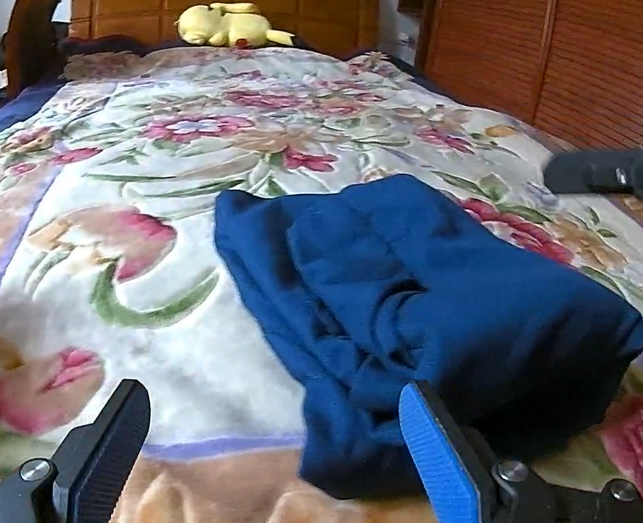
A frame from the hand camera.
Out of pixel (212, 345) and pixel (308, 452), which is closer in?
A) pixel (212, 345) B) pixel (308, 452)
B)

What's the depth to pixel (42, 26)?
A) 60.5 centimetres B) 99.6 centimetres C) 36.7 centimetres
B)

Distance, pixel (212, 345) to pixel (336, 491)?
A) 14.3 centimetres B) 45.4 centimetres C) 25.5 centimetres
A)

Tell me: pixel (411, 208) or pixel (336, 491), which is nearer the camera?
A) pixel (411, 208) B) pixel (336, 491)
B)

